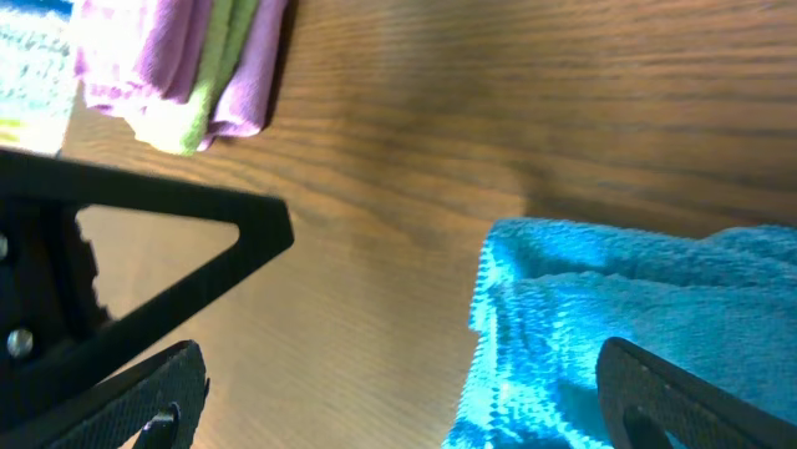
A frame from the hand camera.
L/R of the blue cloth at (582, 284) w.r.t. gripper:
right
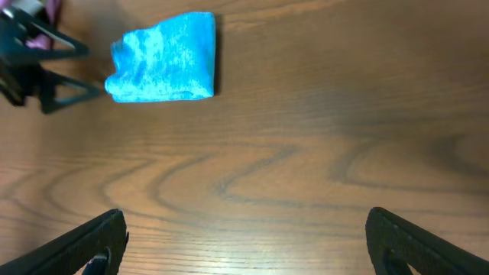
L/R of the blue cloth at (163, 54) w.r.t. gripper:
left
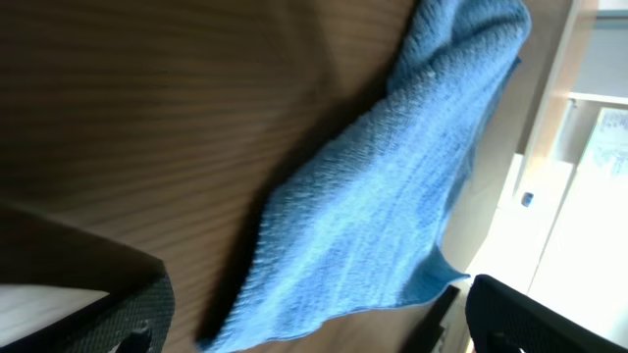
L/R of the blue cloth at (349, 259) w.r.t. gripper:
right
